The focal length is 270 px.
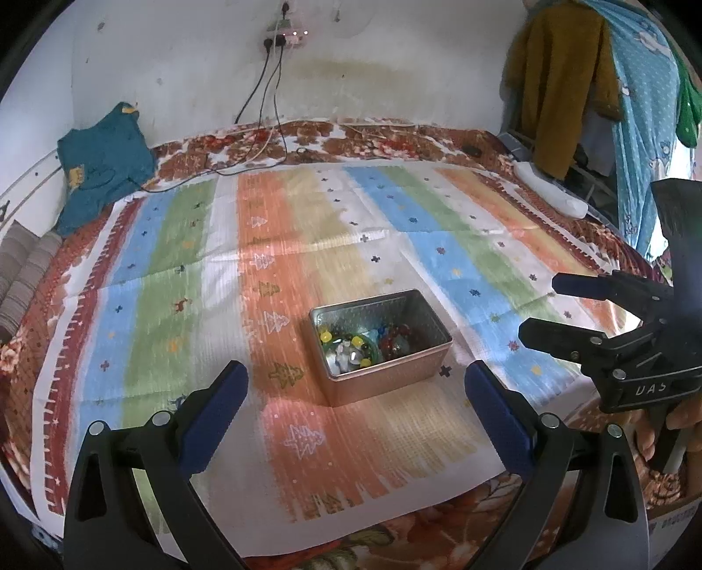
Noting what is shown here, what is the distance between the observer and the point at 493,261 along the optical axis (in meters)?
0.512

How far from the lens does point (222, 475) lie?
7.51 inches

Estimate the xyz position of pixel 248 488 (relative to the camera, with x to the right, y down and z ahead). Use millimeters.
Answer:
(-100, 186, 187)

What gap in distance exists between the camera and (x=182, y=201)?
55.7cm

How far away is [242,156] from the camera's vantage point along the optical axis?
0.758m

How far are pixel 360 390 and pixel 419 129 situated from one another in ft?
3.873

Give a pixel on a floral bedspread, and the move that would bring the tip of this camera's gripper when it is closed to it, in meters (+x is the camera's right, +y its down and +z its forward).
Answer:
[333, 133], offset (-0.085, -0.634, 0.781)

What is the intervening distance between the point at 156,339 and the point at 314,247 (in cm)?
30.5

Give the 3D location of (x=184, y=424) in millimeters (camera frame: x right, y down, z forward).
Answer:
(-55, 43, 65)

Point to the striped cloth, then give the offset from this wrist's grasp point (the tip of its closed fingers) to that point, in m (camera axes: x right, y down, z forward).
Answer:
[281, 244], offset (-0.133, -0.115, 0.337)

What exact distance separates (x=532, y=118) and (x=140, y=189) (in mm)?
1645

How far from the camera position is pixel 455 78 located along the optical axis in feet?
3.032

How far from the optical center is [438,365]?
302 mm

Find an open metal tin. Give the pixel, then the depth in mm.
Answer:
[391,382], 282 mm

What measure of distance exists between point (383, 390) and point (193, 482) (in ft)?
0.765

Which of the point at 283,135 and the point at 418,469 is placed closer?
the point at 418,469

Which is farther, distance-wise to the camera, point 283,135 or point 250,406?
point 283,135

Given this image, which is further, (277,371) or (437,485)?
(277,371)

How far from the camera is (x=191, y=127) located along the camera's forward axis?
792 millimetres

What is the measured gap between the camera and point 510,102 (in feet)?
3.398

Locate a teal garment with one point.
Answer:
[103,158]
